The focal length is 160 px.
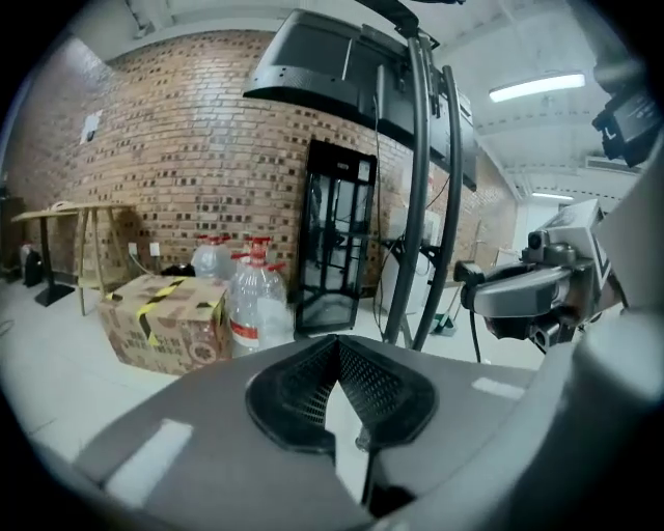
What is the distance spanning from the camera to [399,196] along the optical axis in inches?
53.34

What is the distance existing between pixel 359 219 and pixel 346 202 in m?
0.115

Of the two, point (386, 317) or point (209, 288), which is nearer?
point (209, 288)

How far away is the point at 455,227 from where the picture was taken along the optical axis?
0.475 metres

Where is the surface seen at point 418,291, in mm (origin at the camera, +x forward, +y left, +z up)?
(1255, -736, -284)

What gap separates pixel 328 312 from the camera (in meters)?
0.873

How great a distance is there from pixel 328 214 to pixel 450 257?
0.562m

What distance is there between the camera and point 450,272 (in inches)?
74.46

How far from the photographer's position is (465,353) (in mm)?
730

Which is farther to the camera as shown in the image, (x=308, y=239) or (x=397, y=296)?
(x=308, y=239)

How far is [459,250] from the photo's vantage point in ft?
6.137

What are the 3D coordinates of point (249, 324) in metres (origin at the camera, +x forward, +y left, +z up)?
(0.516, 0.318, -0.242)

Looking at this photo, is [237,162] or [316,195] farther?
[237,162]

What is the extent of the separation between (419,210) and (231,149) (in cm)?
116.2

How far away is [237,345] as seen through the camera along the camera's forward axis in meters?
0.542

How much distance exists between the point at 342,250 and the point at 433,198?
1.387 metres

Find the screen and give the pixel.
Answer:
(333,73)

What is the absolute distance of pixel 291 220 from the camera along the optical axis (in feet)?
3.497
